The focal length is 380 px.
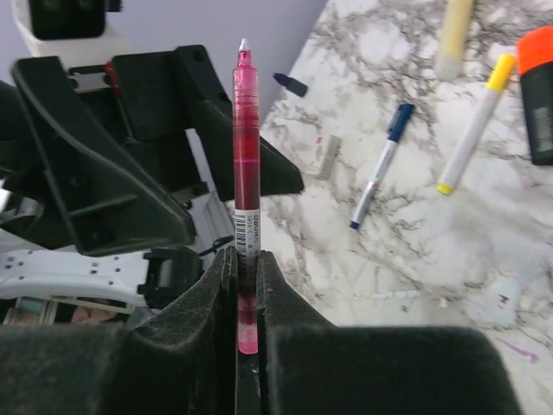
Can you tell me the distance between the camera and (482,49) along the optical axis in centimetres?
34.4

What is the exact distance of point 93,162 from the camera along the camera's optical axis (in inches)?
6.98

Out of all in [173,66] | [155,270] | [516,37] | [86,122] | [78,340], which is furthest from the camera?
[155,270]

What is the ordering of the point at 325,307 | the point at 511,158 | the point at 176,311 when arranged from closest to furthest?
the point at 176,311 < the point at 511,158 < the point at 325,307

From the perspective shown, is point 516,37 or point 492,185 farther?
point 516,37

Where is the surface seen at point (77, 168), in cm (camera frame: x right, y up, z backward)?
(-10.0, 2.0, -18.5)

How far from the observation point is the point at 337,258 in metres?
0.421

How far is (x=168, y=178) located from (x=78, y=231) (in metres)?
0.066

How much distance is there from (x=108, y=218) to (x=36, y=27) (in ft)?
0.352

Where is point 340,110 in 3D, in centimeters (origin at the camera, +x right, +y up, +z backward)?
(8.4, 12.9, -50.2)

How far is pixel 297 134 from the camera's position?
0.576 m

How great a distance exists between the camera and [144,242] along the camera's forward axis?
0.171 meters

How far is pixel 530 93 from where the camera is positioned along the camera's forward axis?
27.9 cm

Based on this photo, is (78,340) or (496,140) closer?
(78,340)

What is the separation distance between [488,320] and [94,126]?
11.10 inches

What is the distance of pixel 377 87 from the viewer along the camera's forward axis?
0.452 m

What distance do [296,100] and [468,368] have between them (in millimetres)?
611

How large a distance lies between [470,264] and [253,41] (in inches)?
21.35

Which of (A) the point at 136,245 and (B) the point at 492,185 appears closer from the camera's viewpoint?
(A) the point at 136,245

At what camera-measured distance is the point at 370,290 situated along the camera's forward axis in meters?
0.369

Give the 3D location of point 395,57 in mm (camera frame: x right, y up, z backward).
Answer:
(138, 174, -440)

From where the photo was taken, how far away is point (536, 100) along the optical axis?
0.275 m

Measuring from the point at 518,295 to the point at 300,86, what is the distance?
0.428 metres
